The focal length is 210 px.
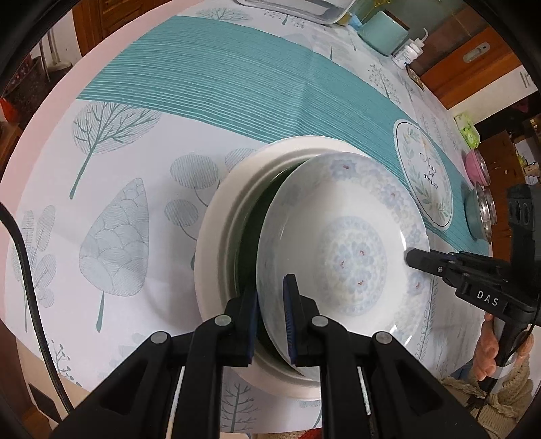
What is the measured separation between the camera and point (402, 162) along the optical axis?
238 mm

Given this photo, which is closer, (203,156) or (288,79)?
(203,156)

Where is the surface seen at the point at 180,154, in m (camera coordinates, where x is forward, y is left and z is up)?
(0.143, 0.069, 0.058)

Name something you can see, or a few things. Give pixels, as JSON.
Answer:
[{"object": "white tray", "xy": [298, 6]}, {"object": "small bottle", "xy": [409, 52]}, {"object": "teal container", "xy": [382, 30]}]

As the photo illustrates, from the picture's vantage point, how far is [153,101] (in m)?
0.142

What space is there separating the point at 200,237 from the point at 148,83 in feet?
0.563

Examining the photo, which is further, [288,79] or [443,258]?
[288,79]

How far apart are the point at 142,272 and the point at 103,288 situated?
0.116ft

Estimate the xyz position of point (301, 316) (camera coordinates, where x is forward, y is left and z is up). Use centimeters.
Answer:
(8.3, -1.4, -3.7)

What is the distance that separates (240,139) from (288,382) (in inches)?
7.62

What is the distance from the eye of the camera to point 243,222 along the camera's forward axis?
0.135m

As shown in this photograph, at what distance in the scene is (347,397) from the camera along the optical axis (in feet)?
0.134

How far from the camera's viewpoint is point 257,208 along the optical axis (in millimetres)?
142

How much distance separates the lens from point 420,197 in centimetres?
23.9

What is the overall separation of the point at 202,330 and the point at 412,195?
284 mm

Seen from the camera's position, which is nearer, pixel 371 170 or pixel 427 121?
pixel 371 170

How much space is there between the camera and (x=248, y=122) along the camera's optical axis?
0.168m

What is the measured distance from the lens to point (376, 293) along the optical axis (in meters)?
0.160
